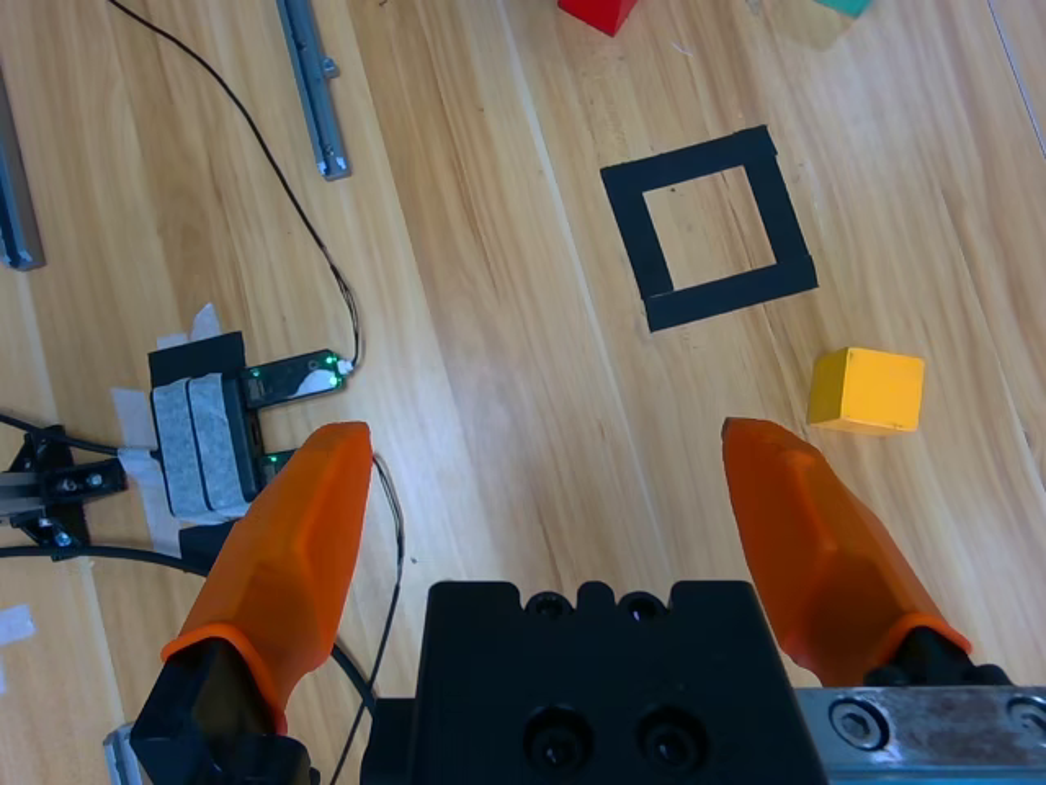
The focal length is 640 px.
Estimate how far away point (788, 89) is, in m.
0.380
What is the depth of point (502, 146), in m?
0.378
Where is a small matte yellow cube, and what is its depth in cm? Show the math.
Location: (867, 391)
Endpoints: (860, 433), (872, 350)
Size in pixels = √((872 - 860)² + (433 - 350)²) = 84 px
True size ≈ 4.4 cm
Distance from the camera = focal length × true size / size in pixels = 640 × 4.4 / 84 = 33.5 cm
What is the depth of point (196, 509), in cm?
34.5
